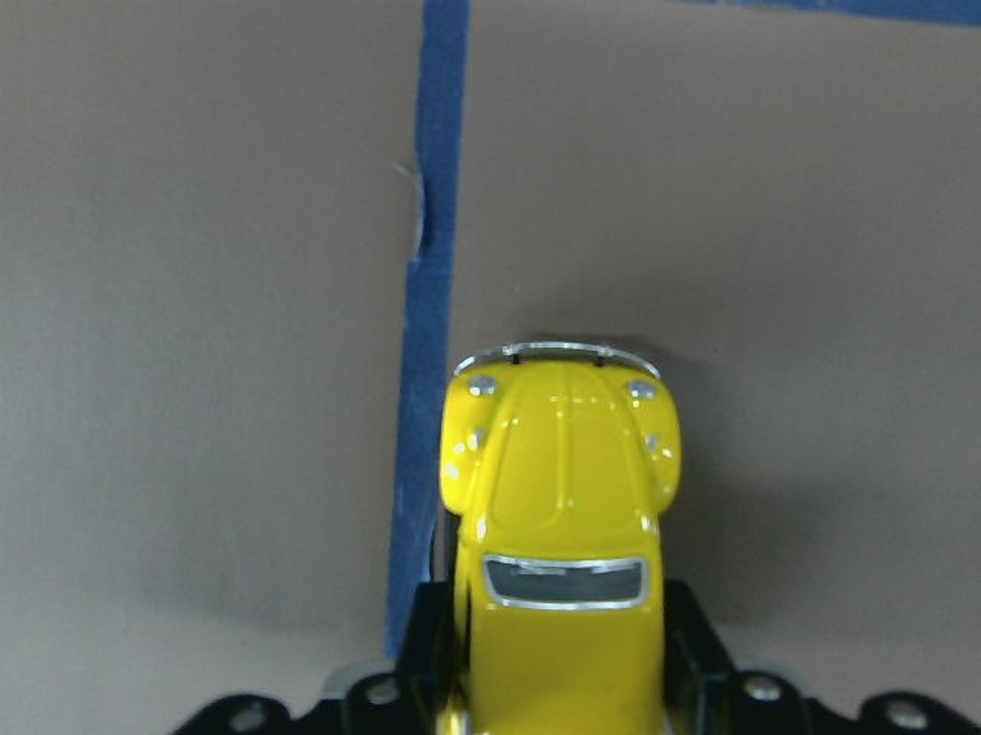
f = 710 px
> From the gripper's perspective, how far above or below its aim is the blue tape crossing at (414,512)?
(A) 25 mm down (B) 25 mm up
(B) 25 mm up
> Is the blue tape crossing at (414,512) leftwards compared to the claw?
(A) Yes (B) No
(A) Yes
